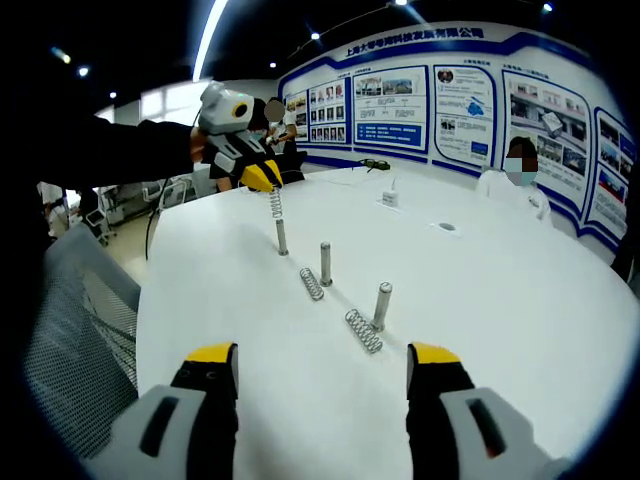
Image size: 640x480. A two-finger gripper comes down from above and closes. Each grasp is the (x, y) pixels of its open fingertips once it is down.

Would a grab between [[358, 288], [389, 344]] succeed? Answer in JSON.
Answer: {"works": true}

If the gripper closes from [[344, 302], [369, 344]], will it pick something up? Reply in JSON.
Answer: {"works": false, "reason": "misses"}

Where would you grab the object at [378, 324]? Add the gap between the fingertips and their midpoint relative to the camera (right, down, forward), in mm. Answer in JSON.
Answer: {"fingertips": [[366, 315], [393, 303]], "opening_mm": 33, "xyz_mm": [55, 61, 194]}

